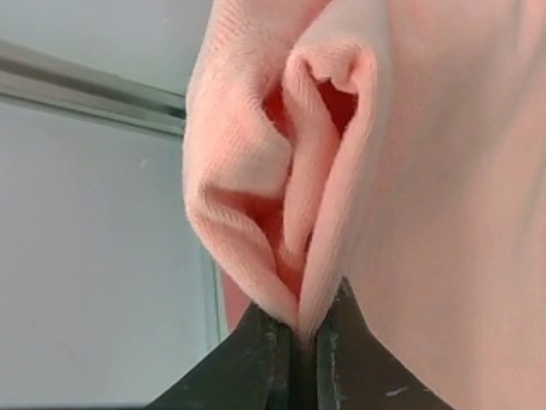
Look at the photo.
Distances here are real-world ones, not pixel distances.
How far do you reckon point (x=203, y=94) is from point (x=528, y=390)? 13.1 centimeters
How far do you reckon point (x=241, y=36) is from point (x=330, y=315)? 5.4 centimeters
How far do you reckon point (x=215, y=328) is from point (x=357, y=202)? 46.2 centimeters
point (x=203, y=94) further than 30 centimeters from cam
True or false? false
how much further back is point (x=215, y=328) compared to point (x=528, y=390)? 37.7 centimeters
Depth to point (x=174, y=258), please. 54.9 centimeters
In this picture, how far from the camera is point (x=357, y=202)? 12.1 centimeters
